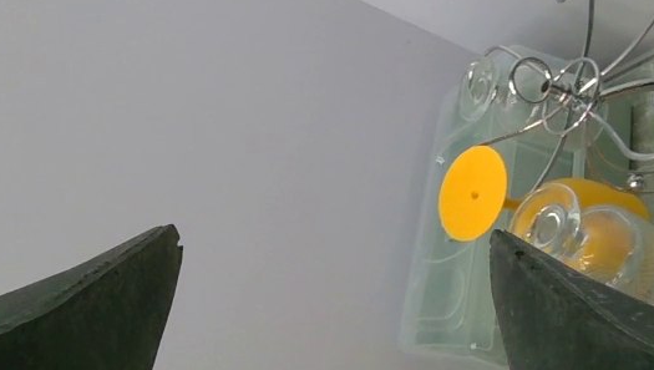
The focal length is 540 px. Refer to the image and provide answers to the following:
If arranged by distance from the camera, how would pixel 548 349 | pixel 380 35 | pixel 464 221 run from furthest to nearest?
1. pixel 380 35
2. pixel 464 221
3. pixel 548 349

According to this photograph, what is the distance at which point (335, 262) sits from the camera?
2.465 feet

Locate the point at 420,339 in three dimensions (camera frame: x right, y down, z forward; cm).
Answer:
(11.9, 19.5, 67.8)

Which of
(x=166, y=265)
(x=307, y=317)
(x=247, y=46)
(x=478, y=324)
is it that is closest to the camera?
(x=166, y=265)

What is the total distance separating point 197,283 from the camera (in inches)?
27.14

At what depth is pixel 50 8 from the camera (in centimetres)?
70.3

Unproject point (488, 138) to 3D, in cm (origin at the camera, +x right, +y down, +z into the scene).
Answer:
(20.4, -5.8, 66.7)

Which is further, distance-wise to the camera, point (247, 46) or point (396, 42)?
point (396, 42)

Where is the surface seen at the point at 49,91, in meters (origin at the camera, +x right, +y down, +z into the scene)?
(-0.345, -0.116, 0.682)

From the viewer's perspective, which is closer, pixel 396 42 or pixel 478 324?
pixel 478 324

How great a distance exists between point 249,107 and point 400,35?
11.31 inches

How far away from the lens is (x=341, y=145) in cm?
79.3

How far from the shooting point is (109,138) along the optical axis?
2.271ft

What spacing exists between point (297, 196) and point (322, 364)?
0.747 ft

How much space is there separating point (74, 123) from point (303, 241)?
1.074 feet

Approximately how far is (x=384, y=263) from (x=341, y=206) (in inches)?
4.04

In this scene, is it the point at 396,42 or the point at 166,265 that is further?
the point at 396,42

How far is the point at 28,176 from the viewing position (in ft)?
2.148

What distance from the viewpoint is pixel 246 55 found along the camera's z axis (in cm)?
77.6

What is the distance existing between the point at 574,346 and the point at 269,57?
740mm

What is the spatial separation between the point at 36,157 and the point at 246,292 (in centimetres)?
30.2

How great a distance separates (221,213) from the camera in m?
0.716

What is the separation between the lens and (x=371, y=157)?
2.639 feet
